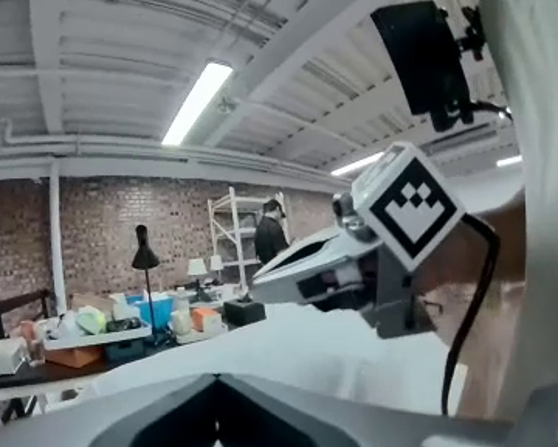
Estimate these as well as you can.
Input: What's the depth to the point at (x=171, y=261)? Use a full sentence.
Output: The camera is separated from the point at (x=171, y=261) by 2.88 m.
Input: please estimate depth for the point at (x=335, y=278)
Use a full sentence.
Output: In camera coordinates, the point at (x=335, y=278) has a depth of 0.19 m.
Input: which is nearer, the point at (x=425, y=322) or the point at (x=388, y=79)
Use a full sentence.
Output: Of the point at (x=425, y=322) and the point at (x=388, y=79), the camera is closer to the point at (x=425, y=322).
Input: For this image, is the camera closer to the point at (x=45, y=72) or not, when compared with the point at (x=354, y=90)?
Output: yes
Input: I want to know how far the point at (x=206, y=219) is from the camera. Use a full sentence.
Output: The estimated depth of the point at (x=206, y=219) from the camera is 3.42 m.
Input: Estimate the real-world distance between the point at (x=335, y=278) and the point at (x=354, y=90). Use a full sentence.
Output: The 3D distance between the point at (x=335, y=278) and the point at (x=354, y=90) comes to 3.61 m.
